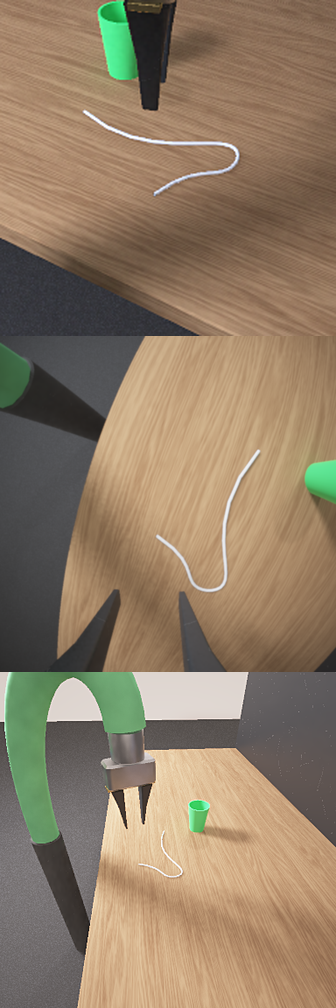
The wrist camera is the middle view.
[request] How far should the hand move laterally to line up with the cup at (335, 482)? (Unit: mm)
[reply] Just about 211 mm right.
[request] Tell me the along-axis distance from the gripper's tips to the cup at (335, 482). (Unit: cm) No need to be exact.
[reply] Looks like 7 cm.
